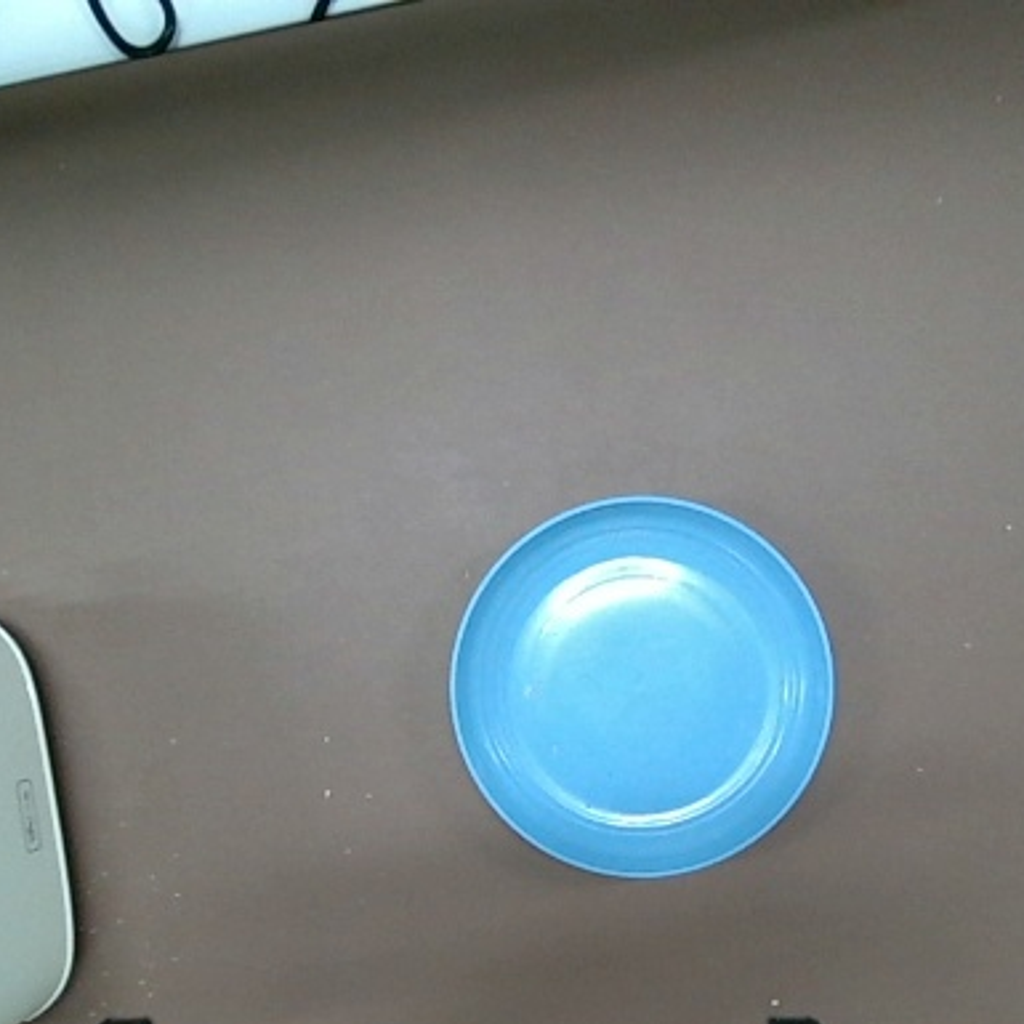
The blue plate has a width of 19.9 centimeters.
